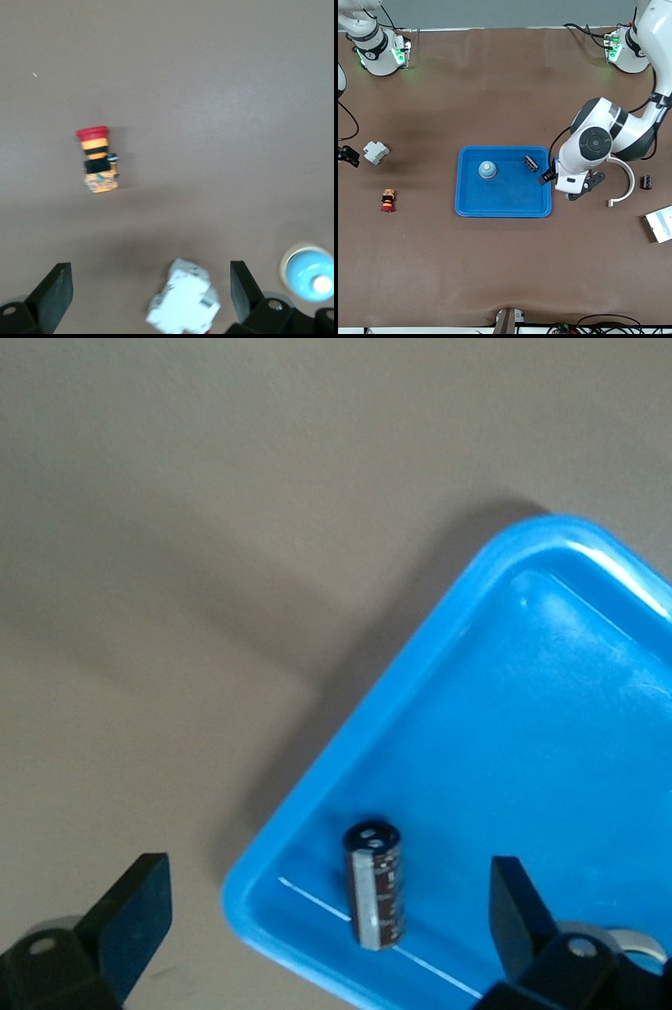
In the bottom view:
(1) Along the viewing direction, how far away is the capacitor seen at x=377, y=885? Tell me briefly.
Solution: Depth: 26.9 centimetres.
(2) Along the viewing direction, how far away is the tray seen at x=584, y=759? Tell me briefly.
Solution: Depth: 27.5 centimetres.
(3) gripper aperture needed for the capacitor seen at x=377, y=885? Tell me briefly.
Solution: Looks like 2.7 centimetres.
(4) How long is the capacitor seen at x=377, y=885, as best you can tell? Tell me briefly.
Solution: About 6.8 centimetres, I think.
